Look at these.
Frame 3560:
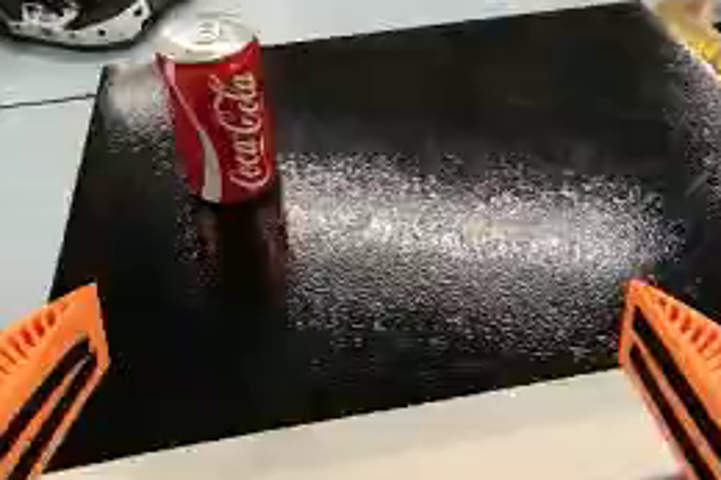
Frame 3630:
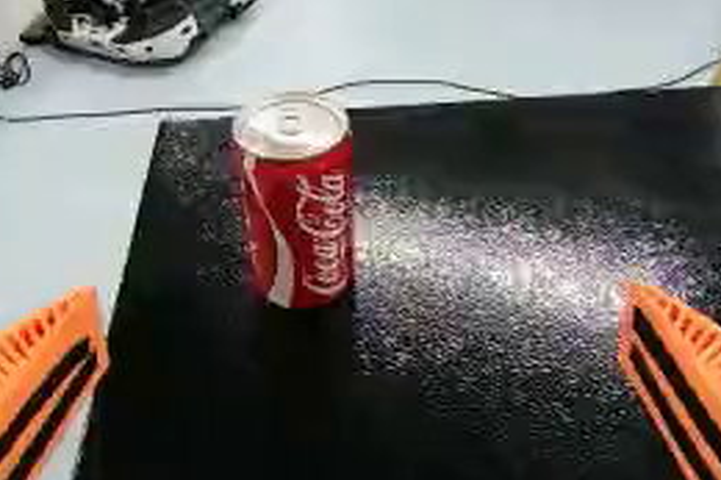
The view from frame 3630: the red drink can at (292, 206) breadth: 5.4 centimeters
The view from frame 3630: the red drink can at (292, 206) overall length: 11.2 centimeters
